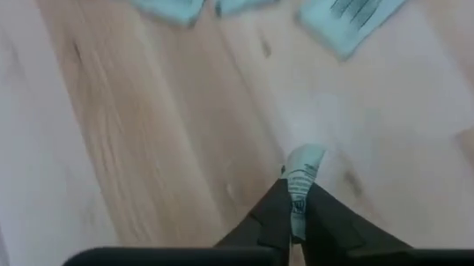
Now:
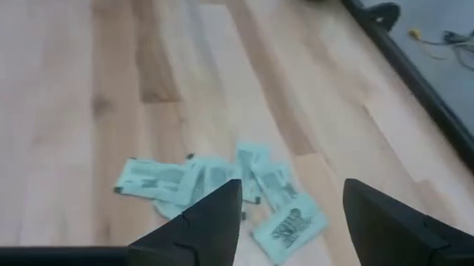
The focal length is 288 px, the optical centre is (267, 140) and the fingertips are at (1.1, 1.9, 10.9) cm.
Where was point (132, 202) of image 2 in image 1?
[101, 4]
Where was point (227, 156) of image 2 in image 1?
out of view
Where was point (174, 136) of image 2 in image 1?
out of view
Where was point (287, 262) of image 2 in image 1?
[360, 51]
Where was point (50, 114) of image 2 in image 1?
out of view
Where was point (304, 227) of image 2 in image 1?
out of view
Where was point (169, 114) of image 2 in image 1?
out of view
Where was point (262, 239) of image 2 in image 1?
[317, 20]
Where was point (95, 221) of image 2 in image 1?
[55, 39]
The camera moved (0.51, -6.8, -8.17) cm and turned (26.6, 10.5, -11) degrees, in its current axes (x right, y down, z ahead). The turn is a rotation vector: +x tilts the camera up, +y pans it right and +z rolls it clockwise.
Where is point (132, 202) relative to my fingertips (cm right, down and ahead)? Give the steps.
Match in image 1: (101, 4)
Lens distortion: small
With the camera's turn undone = (101, 4) rotated by (-26.6, -10.5, 11) degrees = (67, 107)
Parallax in y = 107 - 202 = -95 px
Pixels from centre = 107 - 140 = -33 px
Depth = (focal length * move down - pixels from centre * move ahead) / parallax = (288 * (-6.8) - (-33) * (-8.17)) / (-95) = (-1958.4 - 269.61) / (-95) = -2228.01 / (-95) = 23.5 cm
Right of the camera = (x - centre x) * depth / focal length = (132 - 267) * 23.5 / 288 = -11.0 cm
Down from the camera = (y - centre y) * depth / focal length = (202 - 140) * 23.5 / 288 = 5.1 cm
Offset = (right, down, depth) - fingertips = (-11.0, 5.1, 23.5) - (1.1, 1.9, 10.9) = (-12.1, 3.2, 12.6) cm
Between the fingers? no
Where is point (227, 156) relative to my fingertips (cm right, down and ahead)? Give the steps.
Match in image 1: out of view, so can't triangulate
Depth by eye ≈ 27.6 cm
Right of the camera = (x - centre x) * depth / focal length = (227 - 267) * 27.6 / 288 = -3.8 cm
Down from the camera = (y - centre y) * depth / focal length = (156 - 140) * 27.6 / 288 = 1.5 cm
Offset = (right, down, depth) - fingertips = (-3.8, 1.5, 27.6) - (1.1, 1.9, 10.9) = (-4.9, -0.4, 16.7) cm
Between the fingers? no
